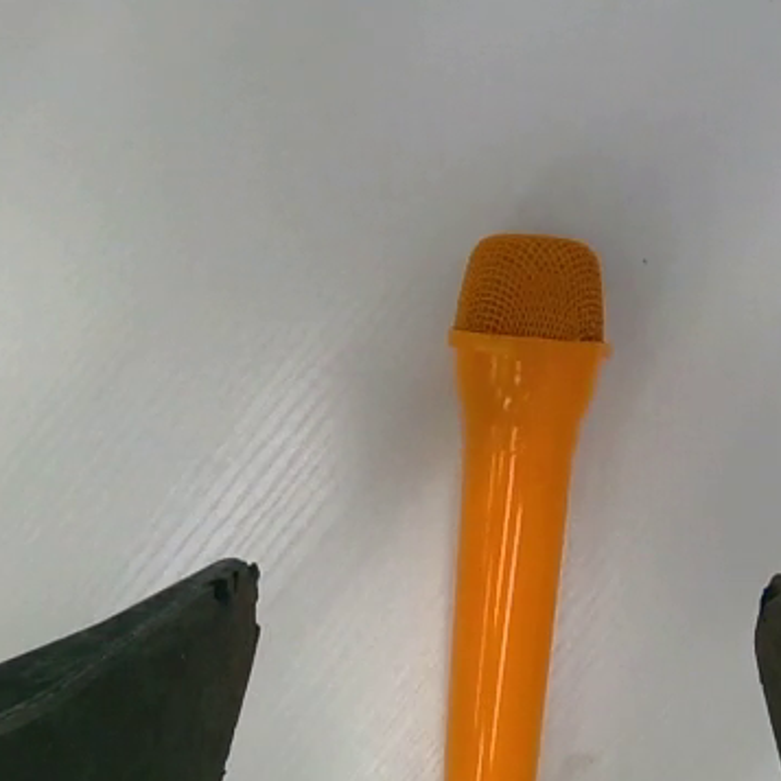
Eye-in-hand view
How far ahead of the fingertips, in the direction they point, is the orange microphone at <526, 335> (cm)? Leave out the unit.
10.5
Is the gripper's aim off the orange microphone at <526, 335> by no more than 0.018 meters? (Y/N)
N.
